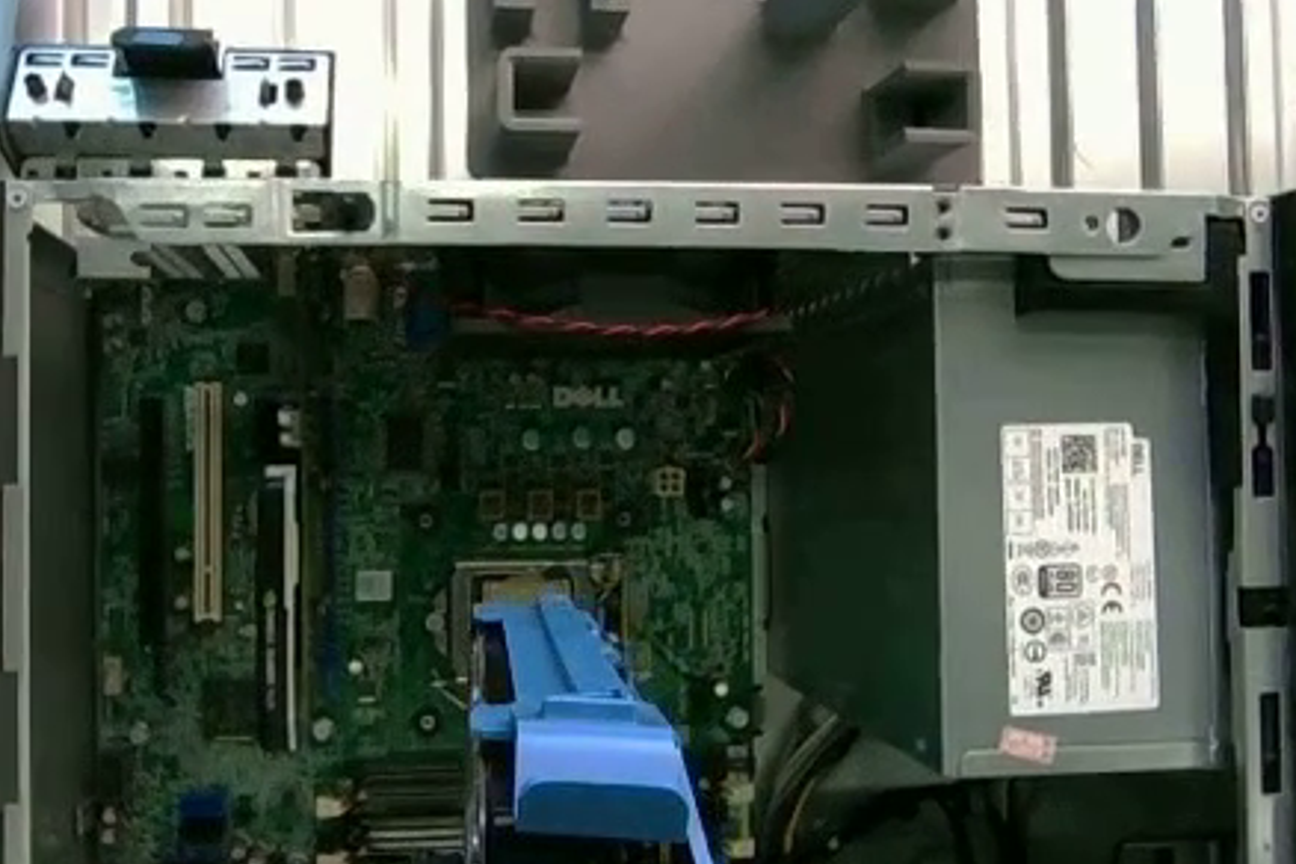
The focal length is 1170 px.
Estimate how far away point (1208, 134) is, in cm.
49.0
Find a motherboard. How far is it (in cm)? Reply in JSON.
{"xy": [421, 540], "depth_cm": 43.5}
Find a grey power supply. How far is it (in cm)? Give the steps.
Pixel: (1043, 551)
Edge pixels: (986, 261), (999, 770)
Apparent size = sqrt((999 - 986)^2 + (770 - 261)^2) = 509 px
True size ≈ 13.5 cm
Depth = focal length * true size / apparent size = 1170 * 13.5 / 509 = 31.0 cm
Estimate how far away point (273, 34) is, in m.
0.452
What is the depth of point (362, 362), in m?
0.437
